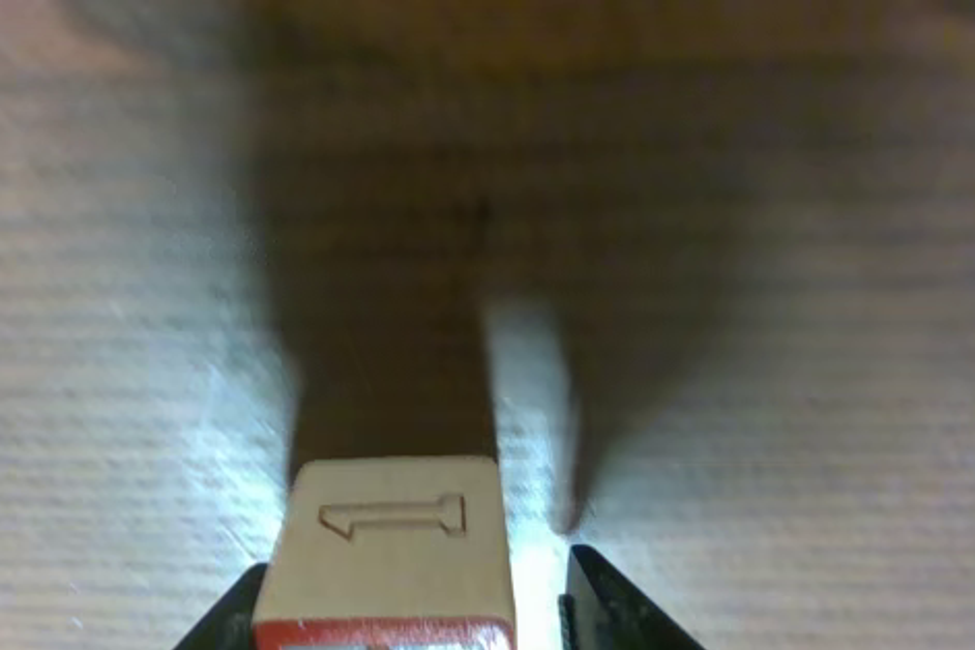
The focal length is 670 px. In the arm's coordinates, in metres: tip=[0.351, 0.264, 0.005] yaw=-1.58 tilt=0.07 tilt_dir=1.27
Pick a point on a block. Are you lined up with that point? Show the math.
Block: at (383, 613)
Spot straight below the gripper: (405, 615)
Gap right in the image ≈ -0.001 m
Gap up in the image ≈ 0.012 m
Image right, in the arm's axes = (cos(yaw), sin(yaw)) = (cos(-1.58), sin(-1.58)) = (-0.009, -1.000)
Image up, in the arm's axes = (-sin(yaw), cos(yaw)) = (1.000, -0.009)
Move = gap right * image right + gap up * image up = -0.001 * (-0.009, -1.000) + 0.012 * (1.000, -0.009) = (0.012, 0.001) m
Goal = tip + move = (0.351, 0.264) + (0.012, 0.001) = (0.363, 0.265) m
Length of the move = sqrt(0.012^2 + 0.001^2) = 0.012 m
Lined up (within 0.02 m)? 0.012 < 0.02, so yes
